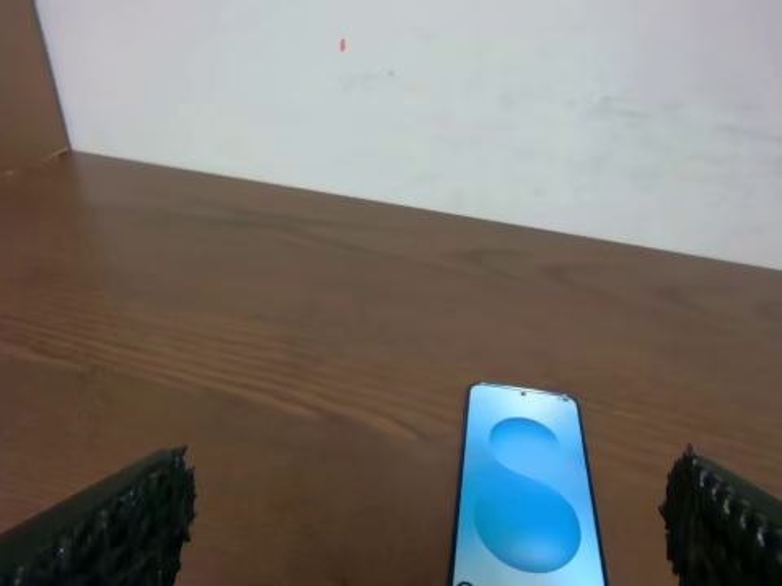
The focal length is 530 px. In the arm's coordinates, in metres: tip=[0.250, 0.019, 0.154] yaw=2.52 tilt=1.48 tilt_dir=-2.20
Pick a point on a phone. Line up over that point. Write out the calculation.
Phone: pixel (525, 537)
Going straight down, the gripper lands: below the picture
Gap right in the picture ≈ 0.065 m
Gap up in the picture ≈ 0.098 m
Picture right, in the arm's axes = (cos(yaw), sin(yaw)) = (cos(2.52), sin(2.52)) = (-0.813, 0.582)
Picture up, in the arm's axes = (-sin(yaw), cos(yaw)) = (-0.582, -0.813)
Move = gap right × picture right + gap up × picture up = 0.065 × (-0.813, 0.582) + 0.098 × (-0.582, -0.813) = (-0.110, -0.042) m
Target = tip + move = (0.250, 0.019) + (-0.110, -0.042) = (0.140, -0.023) m
Distance to move = √((-0.110)² + (-0.042)²) = 0.118 m
Lined up to begin with (within 0.02 m)? 0.118 ≥ 0.02, so no
